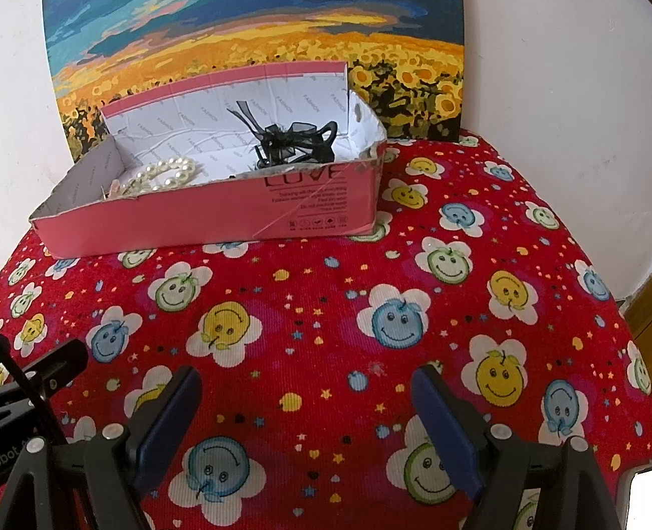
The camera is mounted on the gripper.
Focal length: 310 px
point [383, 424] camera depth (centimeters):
11.1
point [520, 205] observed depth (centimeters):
21.9
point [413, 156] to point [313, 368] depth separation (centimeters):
14.5
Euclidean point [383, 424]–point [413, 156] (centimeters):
24.5
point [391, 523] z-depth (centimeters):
8.1
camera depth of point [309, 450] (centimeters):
10.4
